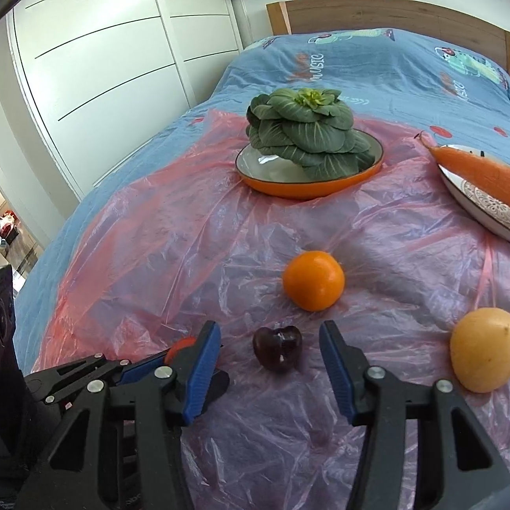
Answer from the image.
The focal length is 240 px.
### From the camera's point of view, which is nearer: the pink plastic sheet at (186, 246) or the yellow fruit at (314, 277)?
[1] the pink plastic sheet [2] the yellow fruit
[2] the yellow fruit

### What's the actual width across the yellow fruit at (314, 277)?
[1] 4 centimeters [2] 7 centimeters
[1] 4 centimeters

